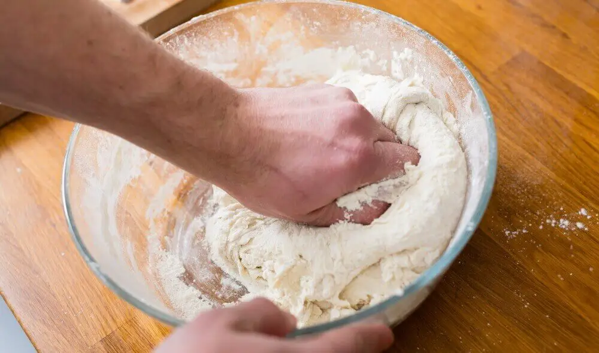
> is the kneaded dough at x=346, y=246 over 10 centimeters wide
Yes
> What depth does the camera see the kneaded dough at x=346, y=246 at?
Looks like 478 millimeters.
